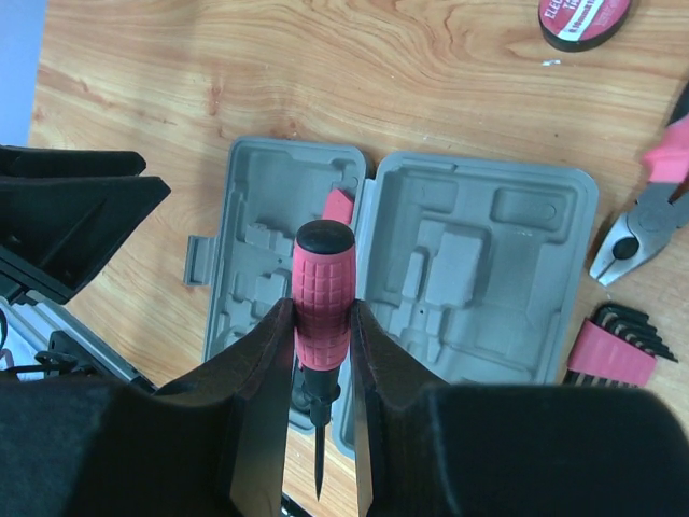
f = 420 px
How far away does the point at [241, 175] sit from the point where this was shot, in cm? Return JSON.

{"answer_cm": 33.3}

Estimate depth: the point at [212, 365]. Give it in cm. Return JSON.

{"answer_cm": 8.8}

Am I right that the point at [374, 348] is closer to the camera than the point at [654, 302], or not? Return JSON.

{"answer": true}

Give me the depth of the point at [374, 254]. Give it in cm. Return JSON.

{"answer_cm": 26.8}

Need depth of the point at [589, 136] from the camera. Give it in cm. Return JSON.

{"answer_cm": 22.4}

